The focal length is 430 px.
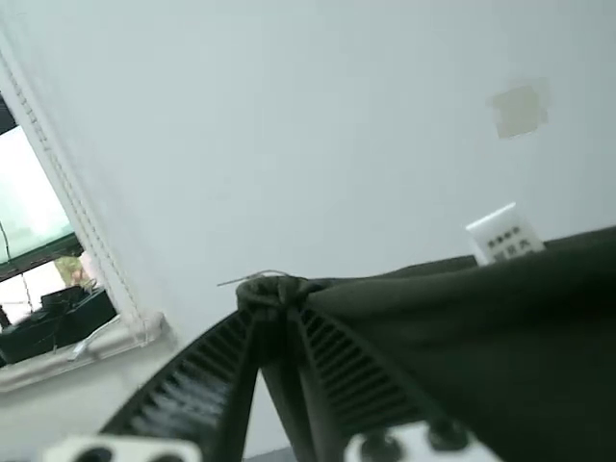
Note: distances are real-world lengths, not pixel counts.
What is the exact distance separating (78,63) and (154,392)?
2.026ft

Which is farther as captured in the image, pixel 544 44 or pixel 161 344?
pixel 161 344

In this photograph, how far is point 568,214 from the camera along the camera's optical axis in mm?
555

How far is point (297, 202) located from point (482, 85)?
0.272 meters

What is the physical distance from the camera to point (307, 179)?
574 millimetres

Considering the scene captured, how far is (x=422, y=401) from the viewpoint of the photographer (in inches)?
3.36

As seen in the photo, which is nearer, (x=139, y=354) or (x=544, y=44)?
(x=544, y=44)

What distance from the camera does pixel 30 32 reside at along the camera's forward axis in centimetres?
57.8

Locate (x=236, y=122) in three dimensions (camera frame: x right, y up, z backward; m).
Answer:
(-0.093, 0.144, -0.573)

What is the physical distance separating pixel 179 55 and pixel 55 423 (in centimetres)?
57.5

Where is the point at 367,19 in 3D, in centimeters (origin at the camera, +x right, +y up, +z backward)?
(7.4, 26.0, -53.4)

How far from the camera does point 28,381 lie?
0.635 meters

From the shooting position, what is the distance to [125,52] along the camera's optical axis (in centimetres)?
57.1

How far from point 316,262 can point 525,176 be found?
0.289 m

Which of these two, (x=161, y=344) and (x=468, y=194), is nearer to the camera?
(x=468, y=194)

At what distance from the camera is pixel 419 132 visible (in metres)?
0.553

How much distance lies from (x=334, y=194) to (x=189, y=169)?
0.654ft

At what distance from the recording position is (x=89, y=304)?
0.670 m

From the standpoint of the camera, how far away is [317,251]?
59.1 centimetres

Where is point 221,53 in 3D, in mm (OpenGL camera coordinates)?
(-109, 229, -559)

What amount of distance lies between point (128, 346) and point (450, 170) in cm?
49.5
